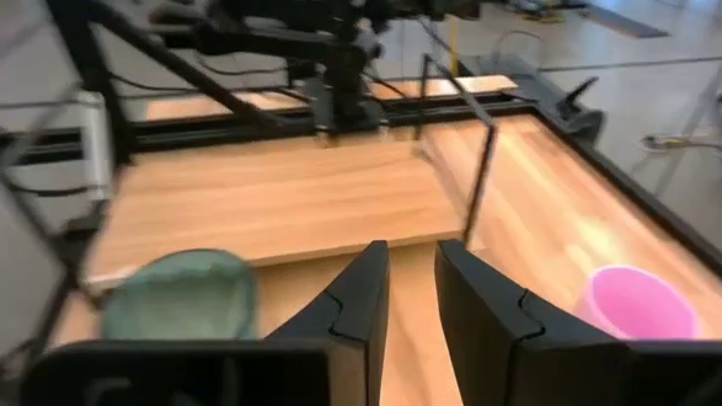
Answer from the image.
If the lilac mug @ (x=641, y=302) and the teal cup @ (x=180, y=295) swapped places, which way would the teal cup @ (x=180, y=295) have to move across the image, left or right?
right
The lilac mug @ (x=641, y=302) lands on which side, right or left, if the image is flipped side-to-side?
left
If the camera had to dodge the teal cup @ (x=180, y=295), which way should it dodge, left or right?
right
